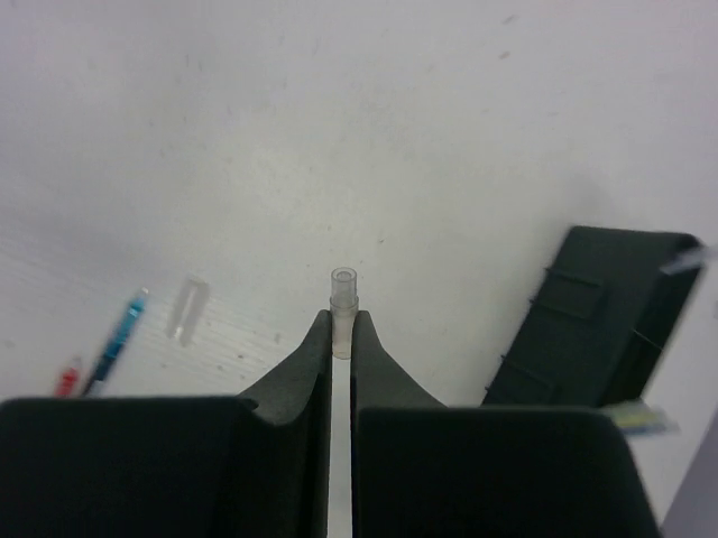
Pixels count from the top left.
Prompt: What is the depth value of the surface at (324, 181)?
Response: around 33.7 cm

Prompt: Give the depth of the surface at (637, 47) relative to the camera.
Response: around 46.3 cm

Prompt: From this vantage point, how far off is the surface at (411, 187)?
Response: around 37.0 cm

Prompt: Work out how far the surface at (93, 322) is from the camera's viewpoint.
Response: around 28.4 cm

